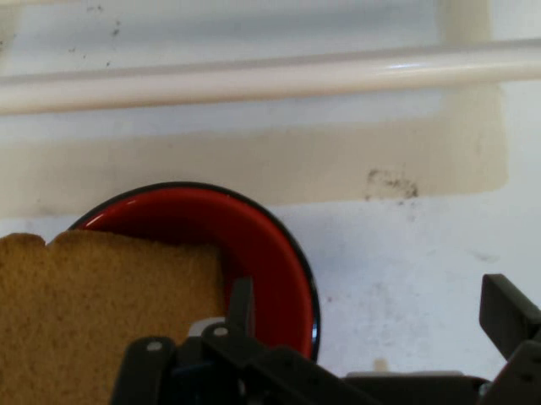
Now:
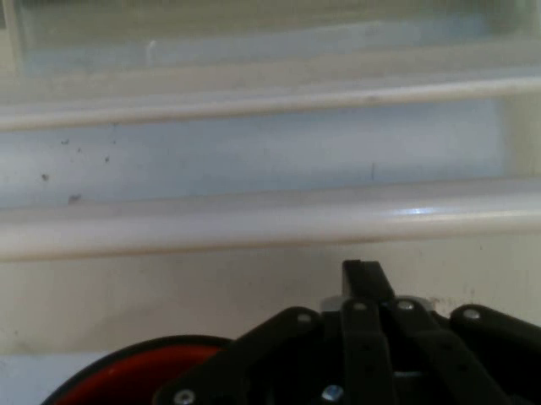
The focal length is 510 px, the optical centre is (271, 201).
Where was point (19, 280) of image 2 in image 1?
[39, 160]
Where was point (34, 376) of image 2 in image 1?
[56, 232]
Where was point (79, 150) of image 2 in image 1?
[83, 56]
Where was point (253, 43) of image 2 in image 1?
out of view
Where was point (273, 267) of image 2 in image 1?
[247, 149]
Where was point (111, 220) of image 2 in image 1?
[118, 78]
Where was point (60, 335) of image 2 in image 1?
[75, 201]
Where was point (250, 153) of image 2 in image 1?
[229, 59]
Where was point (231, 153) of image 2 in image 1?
[213, 59]
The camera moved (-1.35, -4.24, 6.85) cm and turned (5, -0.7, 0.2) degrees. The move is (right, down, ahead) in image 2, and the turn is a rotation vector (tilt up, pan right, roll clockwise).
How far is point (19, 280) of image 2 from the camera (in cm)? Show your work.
In image 1: (39, 160)
Lens distortion: small
With the camera's turn undone = (39, 160) rotated by (-5, 0.7, -0.2) degrees = (47, 205)
Shift in y = 205 − 280 = -75 px
Pixels from centre = 205 − 201 = 4 px
Depth = (focal length × move down − pixels from centre × move ahead) ÷ shift = (510 × (-4.24) − 4 × 6.85) ÷ (-75) = (-2162.4 − 27.4) ÷ (-75) = -2189.8 ÷ (-75) = 29.2 cm
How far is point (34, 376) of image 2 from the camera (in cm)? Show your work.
In image 1: (56, 232)
Lens distortion: small
With the camera's turn undone = (56, 232) rotated by (-5, 0.7, -0.2) degrees = (62, 277)
Shift in y = 277 − 376 = -99 px
Pixels from centre = 277 − 201 = 76 px
Depth = (focal length × move down − pixels from centre × move ahead) ÷ shift = (510 × (-4.24) − 76 × 6.85) ÷ (-99) = (-2162.4 − 520.6) ÷ (-99) = -2683 ÷ (-99) = 27.1 cm
